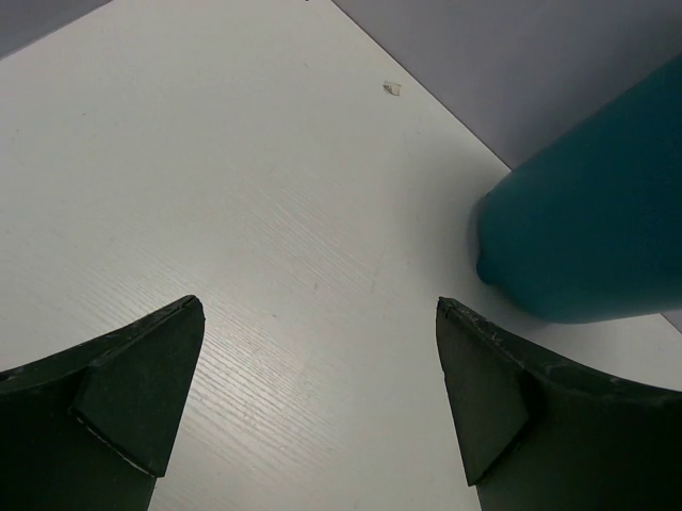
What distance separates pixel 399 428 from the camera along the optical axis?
0.39 meters

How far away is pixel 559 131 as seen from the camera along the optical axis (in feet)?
1.78

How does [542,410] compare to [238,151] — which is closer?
[542,410]

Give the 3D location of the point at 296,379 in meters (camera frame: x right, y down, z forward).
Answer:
(-0.031, 0.103, 0.360)

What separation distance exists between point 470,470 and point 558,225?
0.35 meters

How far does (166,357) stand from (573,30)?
541 millimetres

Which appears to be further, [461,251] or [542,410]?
[461,251]

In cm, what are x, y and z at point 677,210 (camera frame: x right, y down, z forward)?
(26.3, -3.8, 31.6)

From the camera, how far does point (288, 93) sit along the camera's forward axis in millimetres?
463

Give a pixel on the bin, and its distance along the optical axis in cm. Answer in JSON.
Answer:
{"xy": [597, 213], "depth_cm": 36.7}

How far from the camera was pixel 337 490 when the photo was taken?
1.130 ft

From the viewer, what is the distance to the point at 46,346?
0.940 feet

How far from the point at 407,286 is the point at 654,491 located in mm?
400

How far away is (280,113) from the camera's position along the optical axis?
0.45 meters

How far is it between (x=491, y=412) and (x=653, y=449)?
0.05 m

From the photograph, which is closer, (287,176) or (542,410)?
(542,410)

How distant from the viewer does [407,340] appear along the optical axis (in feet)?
1.40

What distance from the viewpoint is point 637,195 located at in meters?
0.34
